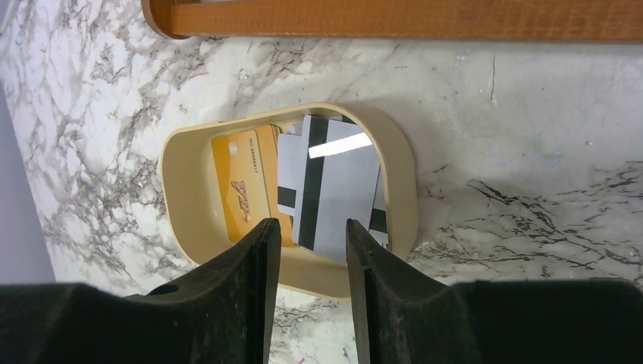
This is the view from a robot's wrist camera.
What's the distance to point (406, 195) from the camera position? [inches] Number only. Answer: 6.3
How far does point (406, 195) sit from point (46, 271)? [inches] Number only. Answer: 32.9
Checking: how far is point (283, 183) from my camera right now? [inches] Number only. Answer: 8.7
